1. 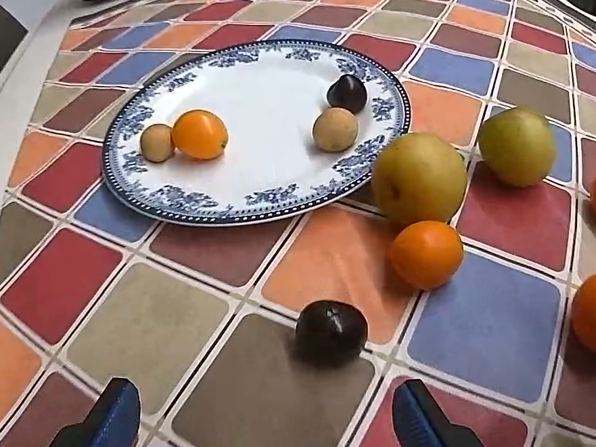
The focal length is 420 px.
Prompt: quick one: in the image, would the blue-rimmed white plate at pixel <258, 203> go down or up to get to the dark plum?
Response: down

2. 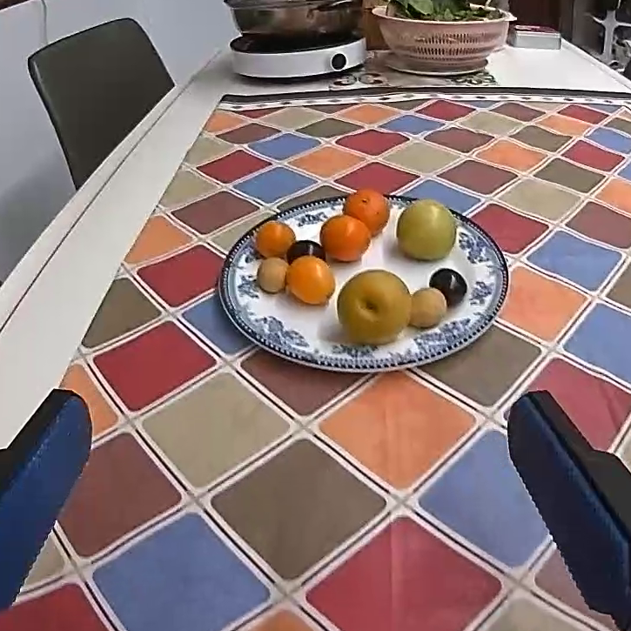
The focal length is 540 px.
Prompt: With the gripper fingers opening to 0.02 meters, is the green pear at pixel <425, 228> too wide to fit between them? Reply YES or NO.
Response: YES

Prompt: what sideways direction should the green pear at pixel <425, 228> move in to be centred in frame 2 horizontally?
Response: left

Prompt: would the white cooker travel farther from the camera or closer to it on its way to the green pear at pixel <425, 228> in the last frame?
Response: closer

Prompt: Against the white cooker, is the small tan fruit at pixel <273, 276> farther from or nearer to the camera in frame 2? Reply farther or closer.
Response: closer

